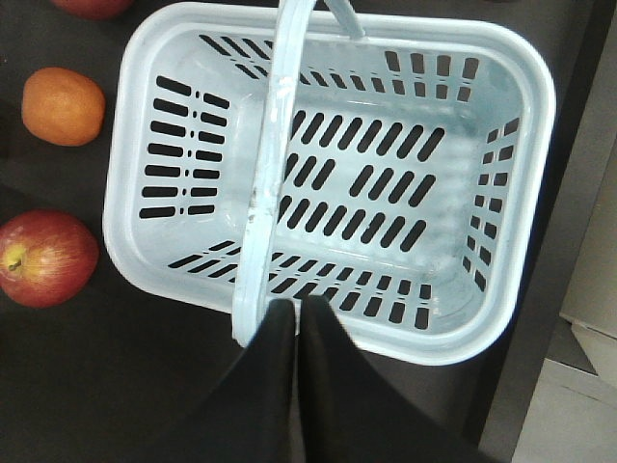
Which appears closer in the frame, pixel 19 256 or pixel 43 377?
pixel 19 256

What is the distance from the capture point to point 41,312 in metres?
0.54

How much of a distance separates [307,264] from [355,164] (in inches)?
3.94

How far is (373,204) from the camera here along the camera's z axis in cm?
42.2

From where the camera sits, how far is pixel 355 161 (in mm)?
427

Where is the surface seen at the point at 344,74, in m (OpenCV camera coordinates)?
(0.037, -0.104, 0.359)

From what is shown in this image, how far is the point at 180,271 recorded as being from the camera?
33.6 centimetres

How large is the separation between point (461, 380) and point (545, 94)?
24.9 centimetres

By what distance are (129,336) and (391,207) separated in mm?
306

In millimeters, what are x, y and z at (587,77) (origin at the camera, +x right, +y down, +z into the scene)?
(203, -94, 332)

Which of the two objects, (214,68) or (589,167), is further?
(214,68)

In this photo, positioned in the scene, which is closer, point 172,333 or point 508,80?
point 508,80

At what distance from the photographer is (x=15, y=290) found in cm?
45.1

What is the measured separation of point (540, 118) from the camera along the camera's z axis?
0.822 ft

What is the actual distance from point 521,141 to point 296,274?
0.19 m

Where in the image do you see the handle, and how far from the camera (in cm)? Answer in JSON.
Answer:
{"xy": [271, 145], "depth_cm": 19.3}

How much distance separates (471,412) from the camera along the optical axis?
1.244 feet

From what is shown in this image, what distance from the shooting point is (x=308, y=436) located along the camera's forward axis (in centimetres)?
10.1
